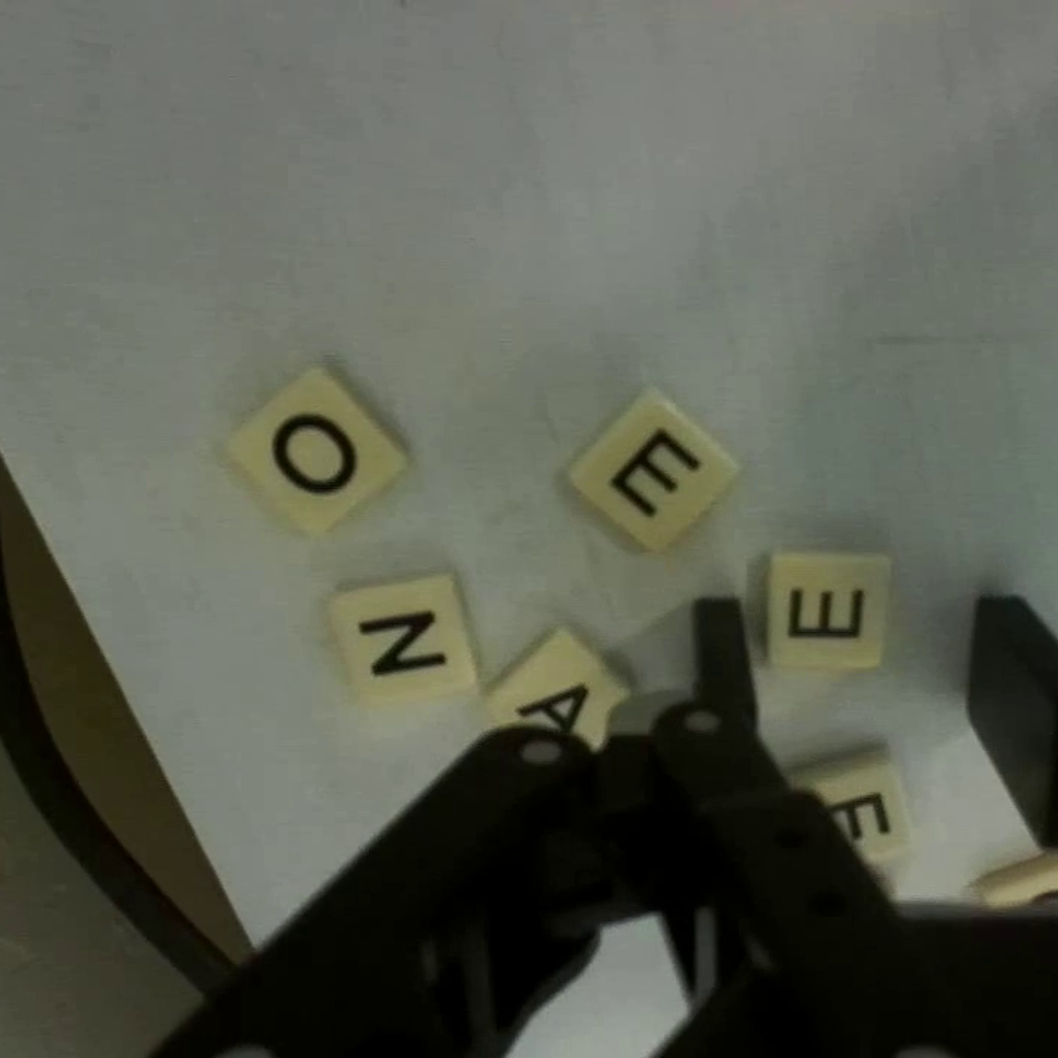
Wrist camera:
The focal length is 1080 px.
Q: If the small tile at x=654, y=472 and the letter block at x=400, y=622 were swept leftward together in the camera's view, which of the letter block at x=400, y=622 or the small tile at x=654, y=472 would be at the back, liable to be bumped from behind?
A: The small tile.
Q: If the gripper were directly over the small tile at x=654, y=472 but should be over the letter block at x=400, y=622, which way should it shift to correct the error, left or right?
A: Left.
